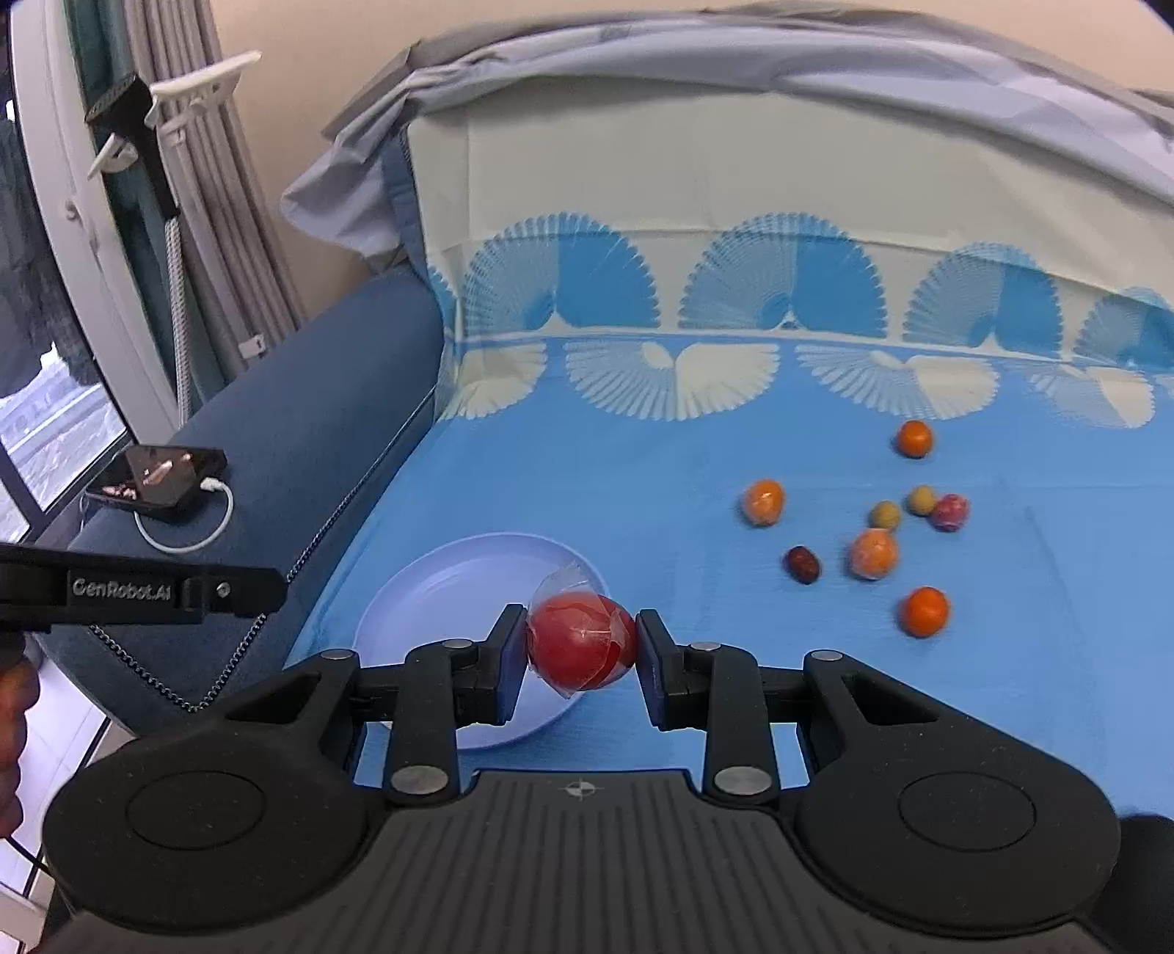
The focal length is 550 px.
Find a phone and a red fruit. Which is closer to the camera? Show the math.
Phone: pixel (152, 481), depth: about 35.7 cm
Red fruit: pixel (580, 643), depth: about 12.6 cm
Comparison: 12.6 < 35.7
Closer to the camera: red fruit
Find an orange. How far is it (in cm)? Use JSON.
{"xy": [927, 607], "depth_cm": 33.0}
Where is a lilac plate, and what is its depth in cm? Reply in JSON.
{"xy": [458, 588], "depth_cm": 45.0}
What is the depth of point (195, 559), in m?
0.338
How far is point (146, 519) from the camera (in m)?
0.339
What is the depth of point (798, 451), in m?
0.524
